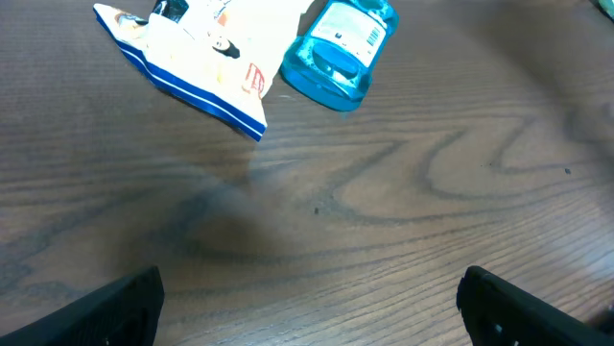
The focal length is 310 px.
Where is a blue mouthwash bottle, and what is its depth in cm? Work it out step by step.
Location: (331, 57)
Opposite edges: (308, 31), (375, 62)
Size in the image = √((375 - 308)² + (62 - 31)²) = 74 px
Physical size ≈ 6.4 cm
Depth = focal length · physical size / size in the image = 310 · 6.4 / 74 = 26.8 cm
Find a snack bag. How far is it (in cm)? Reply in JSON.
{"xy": [207, 46], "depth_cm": 20.5}
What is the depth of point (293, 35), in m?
0.262
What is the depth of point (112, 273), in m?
0.184
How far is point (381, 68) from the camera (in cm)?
31.8
